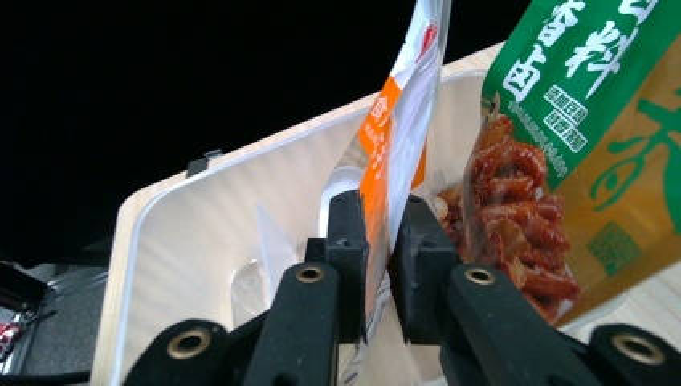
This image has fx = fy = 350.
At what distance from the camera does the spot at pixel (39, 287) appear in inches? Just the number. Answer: 44.5
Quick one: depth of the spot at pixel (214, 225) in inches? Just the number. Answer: 9.3
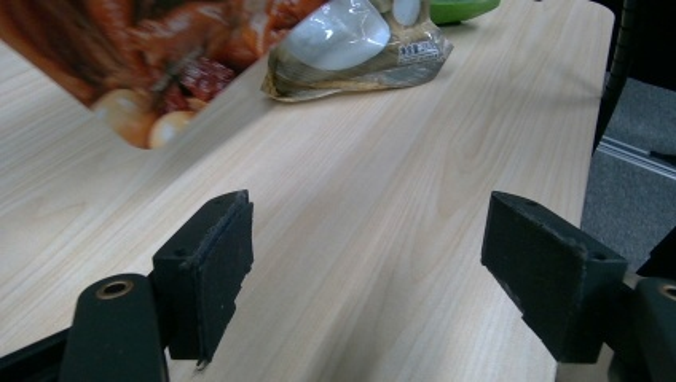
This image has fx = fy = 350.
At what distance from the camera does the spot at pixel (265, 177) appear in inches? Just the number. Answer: 7.9
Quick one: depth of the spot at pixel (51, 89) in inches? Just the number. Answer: 9.3
